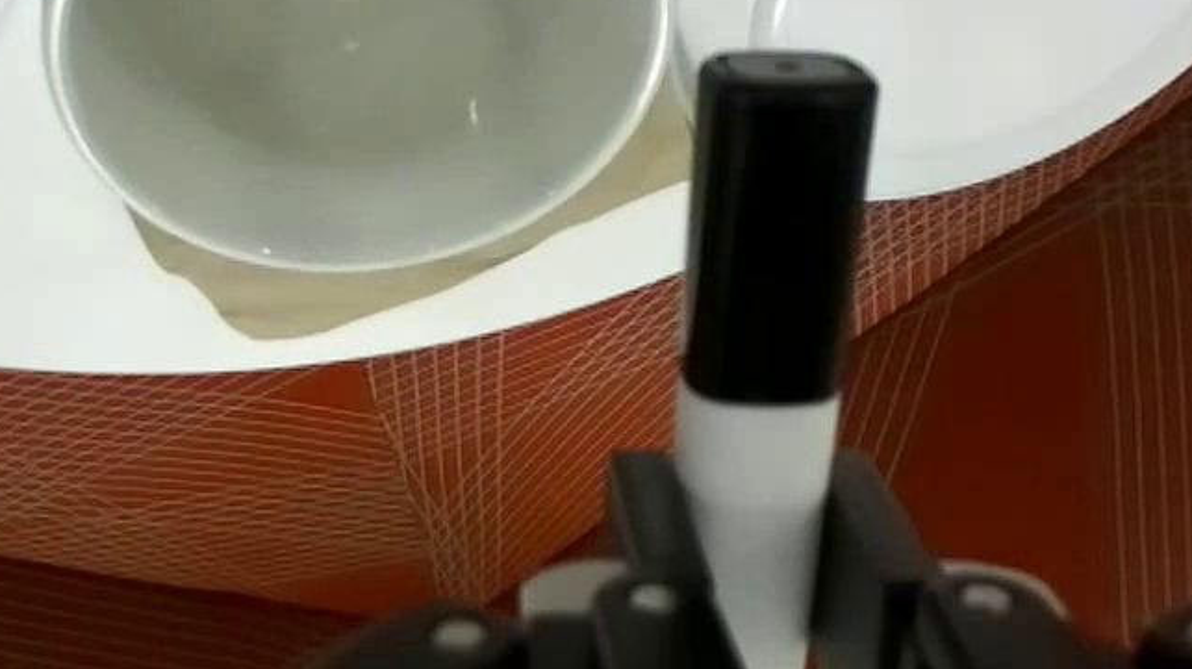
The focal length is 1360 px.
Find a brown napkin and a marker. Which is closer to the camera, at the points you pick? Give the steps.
Brown napkin: at (277, 301), depth ~ 45.9 cm
Marker: at (786, 102), depth ~ 14.0 cm
Depths: 14.0 < 45.9
Answer: marker
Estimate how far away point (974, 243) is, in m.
1.052
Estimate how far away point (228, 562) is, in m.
1.237
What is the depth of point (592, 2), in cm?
28.8
